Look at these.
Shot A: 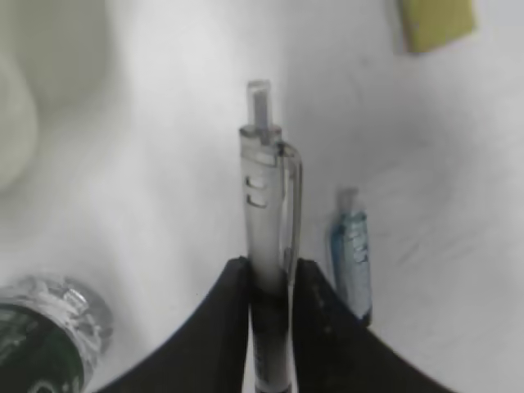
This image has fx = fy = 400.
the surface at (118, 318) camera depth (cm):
20
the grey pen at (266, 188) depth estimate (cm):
11
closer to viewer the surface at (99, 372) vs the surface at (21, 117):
surface at (21, 117)
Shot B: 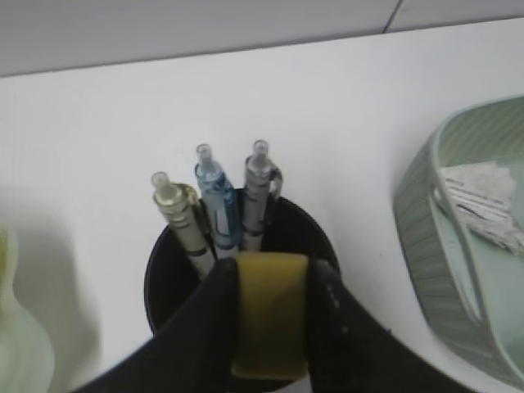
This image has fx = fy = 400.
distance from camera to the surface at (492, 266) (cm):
28
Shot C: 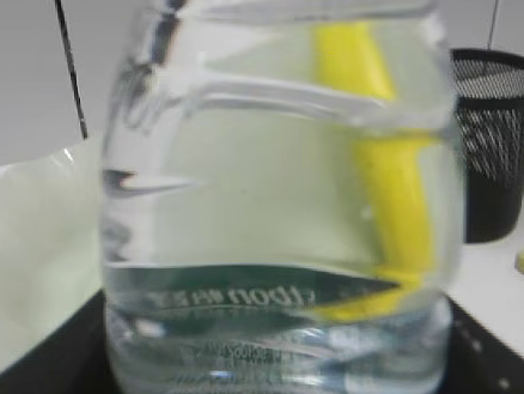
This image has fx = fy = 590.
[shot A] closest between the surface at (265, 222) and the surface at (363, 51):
surface at (265, 222)
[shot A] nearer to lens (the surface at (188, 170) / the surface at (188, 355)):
surface at (188, 355)
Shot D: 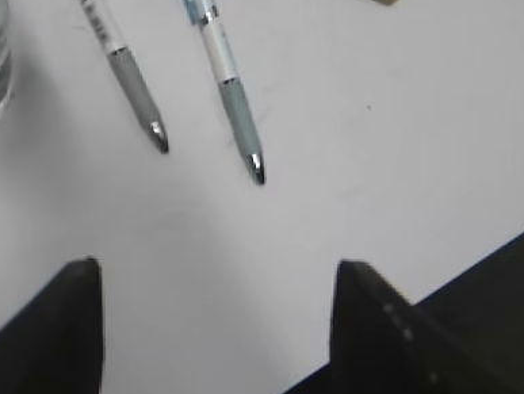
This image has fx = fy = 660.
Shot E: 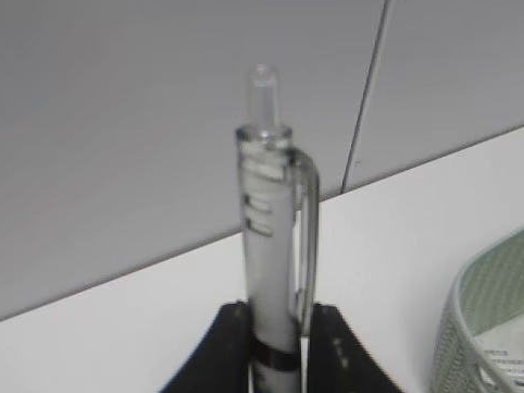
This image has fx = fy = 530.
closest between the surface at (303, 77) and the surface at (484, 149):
surface at (303, 77)
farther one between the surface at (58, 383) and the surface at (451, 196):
surface at (451, 196)
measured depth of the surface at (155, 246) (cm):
32
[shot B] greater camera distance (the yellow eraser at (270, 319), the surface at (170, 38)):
surface at (170, 38)
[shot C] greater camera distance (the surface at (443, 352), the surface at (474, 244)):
surface at (474, 244)
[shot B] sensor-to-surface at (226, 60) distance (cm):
33
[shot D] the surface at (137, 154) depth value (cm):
32
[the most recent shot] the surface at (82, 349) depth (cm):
29
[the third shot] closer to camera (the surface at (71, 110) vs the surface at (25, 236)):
surface at (25, 236)
